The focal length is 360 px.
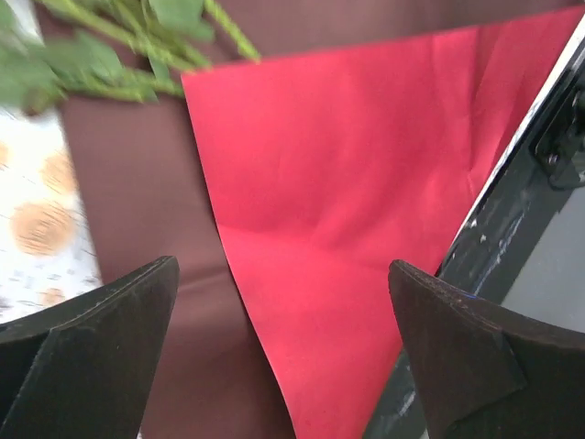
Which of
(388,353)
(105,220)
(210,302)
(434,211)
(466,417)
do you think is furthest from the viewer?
(434,211)

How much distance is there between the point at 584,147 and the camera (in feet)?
1.592

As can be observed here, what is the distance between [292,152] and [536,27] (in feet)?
1.015

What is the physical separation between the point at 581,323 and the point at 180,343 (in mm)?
606

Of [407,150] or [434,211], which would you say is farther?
[434,211]

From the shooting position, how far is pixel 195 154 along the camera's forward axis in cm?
28.2

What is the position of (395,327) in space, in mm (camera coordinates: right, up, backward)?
(103, -108, -358)

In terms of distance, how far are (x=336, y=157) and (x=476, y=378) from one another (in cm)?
25.9

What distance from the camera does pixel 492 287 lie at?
1.498 feet

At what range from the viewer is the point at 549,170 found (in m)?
0.470

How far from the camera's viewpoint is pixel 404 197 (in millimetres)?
369

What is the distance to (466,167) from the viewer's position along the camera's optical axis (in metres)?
0.387

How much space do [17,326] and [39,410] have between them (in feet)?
0.060

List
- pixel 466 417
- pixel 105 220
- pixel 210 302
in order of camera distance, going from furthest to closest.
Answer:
1. pixel 210 302
2. pixel 105 220
3. pixel 466 417

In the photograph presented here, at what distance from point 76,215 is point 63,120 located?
6.6cm

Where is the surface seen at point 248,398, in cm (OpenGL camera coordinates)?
(-4.0, -16.4, -32.7)

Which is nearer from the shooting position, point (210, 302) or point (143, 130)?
point (143, 130)

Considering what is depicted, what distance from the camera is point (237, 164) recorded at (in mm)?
281

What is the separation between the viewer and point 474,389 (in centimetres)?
8.3

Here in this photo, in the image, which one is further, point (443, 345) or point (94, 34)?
point (94, 34)

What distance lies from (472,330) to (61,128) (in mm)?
270

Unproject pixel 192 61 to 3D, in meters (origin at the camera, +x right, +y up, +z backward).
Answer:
(-0.073, 0.115, -0.260)

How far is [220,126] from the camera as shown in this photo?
26.6 cm
